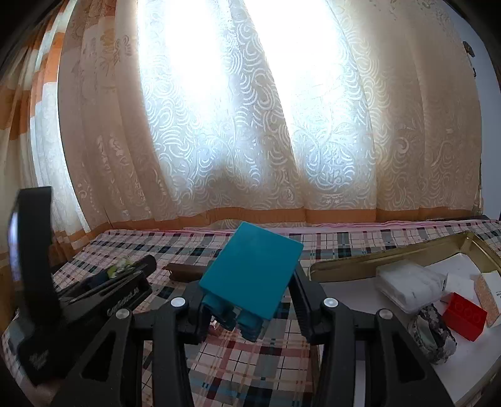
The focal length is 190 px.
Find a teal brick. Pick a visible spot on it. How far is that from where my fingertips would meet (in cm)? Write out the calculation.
Where the fingertips would meet: at (254, 268), depth ≈ 12.9 cm
Teal brick: at (254, 272), depth ≈ 7.4 cm
Forward = object depth - fingertip depth = 7.4 - 12.9 = -5.5 cm
Right of the fingertips ≈ -0.1 cm
Down from the fingertips ≈ -1.4 cm
Distance = √(forward² + right² + down²) = √((-5.5)² + (-0.1)² + (-1.4)²) = 5.7 cm
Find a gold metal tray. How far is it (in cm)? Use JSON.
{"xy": [360, 265], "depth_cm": 18.8}
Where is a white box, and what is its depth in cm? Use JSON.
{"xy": [407, 285], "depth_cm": 13.2}
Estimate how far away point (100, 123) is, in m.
0.342
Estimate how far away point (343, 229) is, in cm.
31.9
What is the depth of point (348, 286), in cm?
19.5
